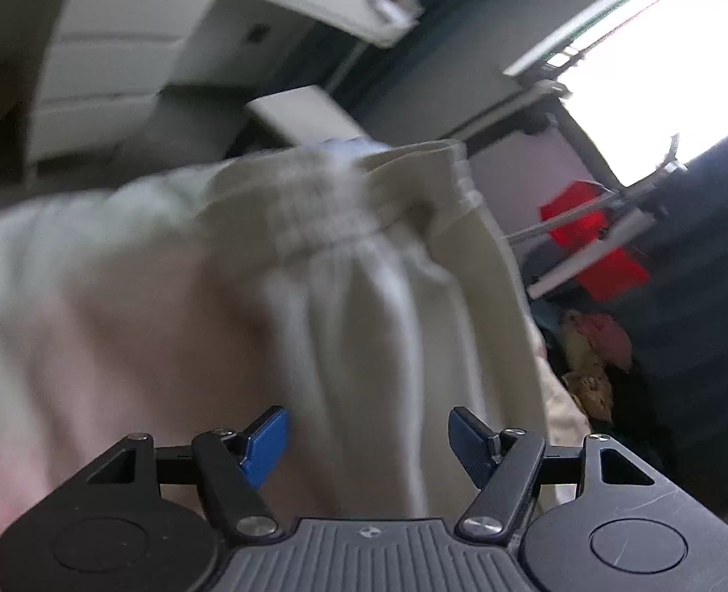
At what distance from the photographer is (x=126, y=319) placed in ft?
0.54

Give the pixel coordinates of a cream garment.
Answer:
[346, 250]

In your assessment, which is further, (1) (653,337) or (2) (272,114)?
(1) (653,337)

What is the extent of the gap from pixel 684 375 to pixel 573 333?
0.66 m

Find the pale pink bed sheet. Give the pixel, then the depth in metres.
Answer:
(57, 334), 0.138 metres

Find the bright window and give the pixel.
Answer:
(666, 74)

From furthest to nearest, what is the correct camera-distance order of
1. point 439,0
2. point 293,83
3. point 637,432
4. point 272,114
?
1. point 293,83
2. point 439,0
3. point 637,432
4. point 272,114

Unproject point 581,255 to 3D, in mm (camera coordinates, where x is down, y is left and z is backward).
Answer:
(-114, -566, -893)

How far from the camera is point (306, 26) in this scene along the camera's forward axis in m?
1.38

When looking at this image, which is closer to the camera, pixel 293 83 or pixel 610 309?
pixel 610 309

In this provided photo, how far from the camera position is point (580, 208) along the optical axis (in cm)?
90.4

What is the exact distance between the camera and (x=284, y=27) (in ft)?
4.42

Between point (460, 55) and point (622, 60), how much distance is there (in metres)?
0.70

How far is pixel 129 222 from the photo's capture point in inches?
8.22

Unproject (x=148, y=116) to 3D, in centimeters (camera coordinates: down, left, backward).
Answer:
(-51.9, 60.9, -88.7)

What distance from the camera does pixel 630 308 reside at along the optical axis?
1249mm

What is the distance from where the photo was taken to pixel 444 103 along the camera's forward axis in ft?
4.81

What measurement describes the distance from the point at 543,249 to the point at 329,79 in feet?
3.64

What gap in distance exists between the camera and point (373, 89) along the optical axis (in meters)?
1.48

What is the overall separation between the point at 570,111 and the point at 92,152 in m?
1.70
